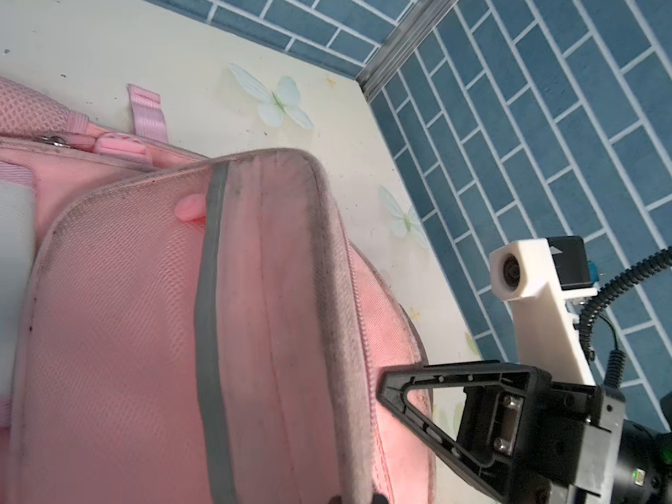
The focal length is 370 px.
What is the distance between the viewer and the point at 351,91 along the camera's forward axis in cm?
63.6

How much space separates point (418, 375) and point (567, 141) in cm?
45.6

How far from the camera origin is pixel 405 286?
50.5 cm

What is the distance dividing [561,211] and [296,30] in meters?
0.45

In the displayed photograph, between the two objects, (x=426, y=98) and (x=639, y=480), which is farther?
(x=426, y=98)

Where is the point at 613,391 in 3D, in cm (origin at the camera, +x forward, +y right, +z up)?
(15.8, 12.9, -6.1)

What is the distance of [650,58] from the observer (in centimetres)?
43.6

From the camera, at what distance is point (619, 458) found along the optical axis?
0.16 m

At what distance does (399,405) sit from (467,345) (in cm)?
39.4

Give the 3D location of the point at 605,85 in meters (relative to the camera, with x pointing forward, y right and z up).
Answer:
(0.468, 0.344, 0.196)

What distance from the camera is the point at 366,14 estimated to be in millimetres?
594

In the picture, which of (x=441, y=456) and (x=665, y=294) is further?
(x=665, y=294)

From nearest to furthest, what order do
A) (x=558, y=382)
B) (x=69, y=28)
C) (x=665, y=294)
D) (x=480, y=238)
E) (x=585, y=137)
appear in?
(x=558, y=382), (x=69, y=28), (x=665, y=294), (x=585, y=137), (x=480, y=238)

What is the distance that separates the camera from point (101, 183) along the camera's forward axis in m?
0.26

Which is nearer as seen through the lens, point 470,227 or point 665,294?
point 665,294

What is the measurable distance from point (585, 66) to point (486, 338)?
38.5 cm

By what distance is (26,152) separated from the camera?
0.820 ft

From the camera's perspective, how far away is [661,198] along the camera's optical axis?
1.416 ft

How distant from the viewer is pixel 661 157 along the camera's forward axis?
431 millimetres

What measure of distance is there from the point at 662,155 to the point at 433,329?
1.111 ft

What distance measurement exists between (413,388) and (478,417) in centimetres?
3.6

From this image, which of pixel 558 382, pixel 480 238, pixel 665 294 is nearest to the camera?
pixel 558 382

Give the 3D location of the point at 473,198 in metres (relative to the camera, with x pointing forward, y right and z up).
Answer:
(0.594, 0.226, 0.078)
